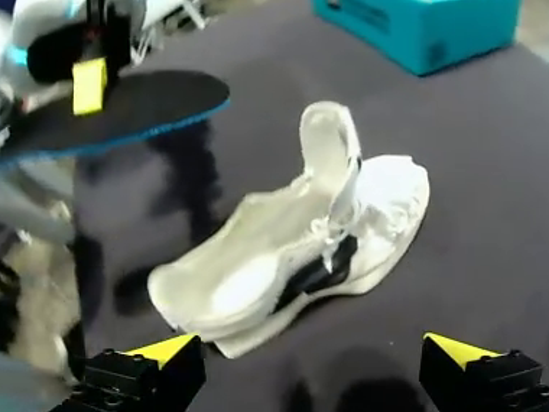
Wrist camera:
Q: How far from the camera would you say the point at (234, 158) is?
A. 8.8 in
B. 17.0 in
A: B. 17.0 in
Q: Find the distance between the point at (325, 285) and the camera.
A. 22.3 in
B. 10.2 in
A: B. 10.2 in
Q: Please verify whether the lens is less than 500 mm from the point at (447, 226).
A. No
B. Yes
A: B. Yes
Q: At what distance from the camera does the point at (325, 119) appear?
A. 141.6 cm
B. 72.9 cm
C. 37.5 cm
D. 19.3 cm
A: D. 19.3 cm
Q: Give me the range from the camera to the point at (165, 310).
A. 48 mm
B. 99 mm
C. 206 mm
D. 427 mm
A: C. 206 mm
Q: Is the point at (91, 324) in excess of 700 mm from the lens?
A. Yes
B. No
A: B. No
